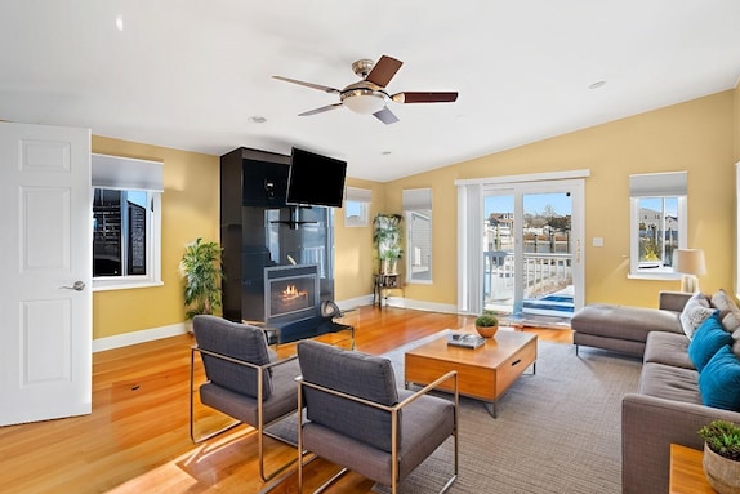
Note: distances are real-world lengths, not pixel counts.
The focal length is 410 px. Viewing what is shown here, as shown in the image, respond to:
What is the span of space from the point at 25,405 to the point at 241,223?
2.83 meters

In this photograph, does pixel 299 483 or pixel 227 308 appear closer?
pixel 299 483

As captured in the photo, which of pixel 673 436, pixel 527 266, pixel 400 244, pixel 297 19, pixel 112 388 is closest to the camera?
pixel 673 436

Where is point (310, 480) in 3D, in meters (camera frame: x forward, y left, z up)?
(2.29, 0.34, -1.32)

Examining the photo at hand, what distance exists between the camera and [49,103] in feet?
12.0

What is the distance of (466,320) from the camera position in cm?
659

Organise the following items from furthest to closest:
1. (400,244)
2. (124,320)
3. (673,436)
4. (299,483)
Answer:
(400,244) > (124,320) > (299,483) > (673,436)

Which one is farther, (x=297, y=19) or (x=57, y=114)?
(x=57, y=114)

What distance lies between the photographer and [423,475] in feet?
7.51

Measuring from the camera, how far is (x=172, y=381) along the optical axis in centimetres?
382

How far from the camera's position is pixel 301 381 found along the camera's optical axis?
2083mm

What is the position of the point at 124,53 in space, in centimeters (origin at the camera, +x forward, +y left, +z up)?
(299, 176, 139)

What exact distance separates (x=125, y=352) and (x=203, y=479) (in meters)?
3.00

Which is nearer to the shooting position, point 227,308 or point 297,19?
point 297,19

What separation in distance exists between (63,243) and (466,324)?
16.7ft

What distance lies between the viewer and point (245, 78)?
11.6 ft

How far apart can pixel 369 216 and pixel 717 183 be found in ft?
17.2

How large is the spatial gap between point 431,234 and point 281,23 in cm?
518

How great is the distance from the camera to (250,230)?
17.5ft

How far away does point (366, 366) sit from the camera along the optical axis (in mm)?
1802

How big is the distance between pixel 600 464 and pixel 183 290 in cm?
496

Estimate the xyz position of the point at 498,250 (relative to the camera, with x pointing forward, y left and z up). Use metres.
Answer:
(6.90, -2.20, -0.07)

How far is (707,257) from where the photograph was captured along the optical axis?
5193mm
